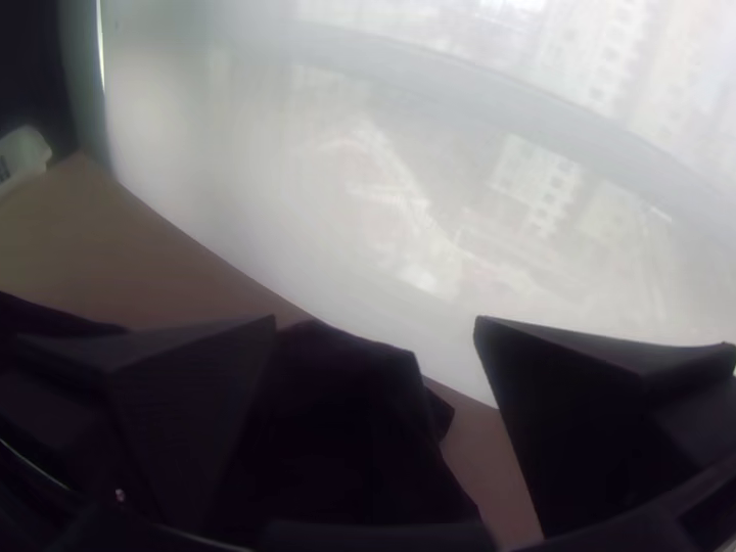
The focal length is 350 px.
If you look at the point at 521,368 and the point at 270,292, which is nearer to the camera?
the point at 521,368

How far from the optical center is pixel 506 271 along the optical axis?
0.458 m

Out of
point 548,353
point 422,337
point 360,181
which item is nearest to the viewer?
point 548,353

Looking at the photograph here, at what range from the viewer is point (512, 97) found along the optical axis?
32.8 cm

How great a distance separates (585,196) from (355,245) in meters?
0.355

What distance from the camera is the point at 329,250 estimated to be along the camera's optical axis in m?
0.605

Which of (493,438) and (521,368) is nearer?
(521,368)

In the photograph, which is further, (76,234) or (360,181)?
(360,181)

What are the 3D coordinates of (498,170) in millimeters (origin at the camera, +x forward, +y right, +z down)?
(384, 155, -123)

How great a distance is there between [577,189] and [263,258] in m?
0.591

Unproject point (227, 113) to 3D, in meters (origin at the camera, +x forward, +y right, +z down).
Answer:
(0.529, -0.248, -0.275)

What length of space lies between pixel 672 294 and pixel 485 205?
304mm

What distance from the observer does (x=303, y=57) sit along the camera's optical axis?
0.404 meters

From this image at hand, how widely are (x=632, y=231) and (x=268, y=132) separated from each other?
0.548 meters

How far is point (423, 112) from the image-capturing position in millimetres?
384

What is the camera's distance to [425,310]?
1.880ft

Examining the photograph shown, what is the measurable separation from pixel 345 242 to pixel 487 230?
0.780 feet

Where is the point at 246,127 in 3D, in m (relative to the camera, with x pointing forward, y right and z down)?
(0.529, -0.207, -0.246)

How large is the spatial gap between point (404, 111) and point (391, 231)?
181 mm

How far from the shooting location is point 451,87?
1.151 feet

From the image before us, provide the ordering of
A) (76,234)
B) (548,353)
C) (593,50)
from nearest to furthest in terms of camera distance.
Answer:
(548,353) → (593,50) → (76,234)

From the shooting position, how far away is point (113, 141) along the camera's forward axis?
780 millimetres

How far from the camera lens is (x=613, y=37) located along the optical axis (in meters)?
0.235
